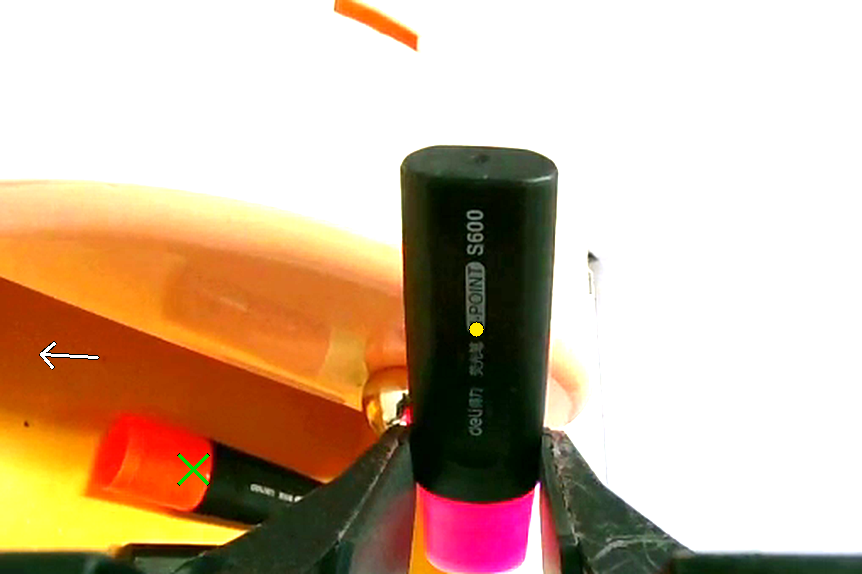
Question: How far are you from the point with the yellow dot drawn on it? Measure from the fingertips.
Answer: 4.2 cm

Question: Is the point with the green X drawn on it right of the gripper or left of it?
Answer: Left

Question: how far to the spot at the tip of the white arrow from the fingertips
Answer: 15.7 cm

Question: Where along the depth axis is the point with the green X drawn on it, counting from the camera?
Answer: 23.6 cm

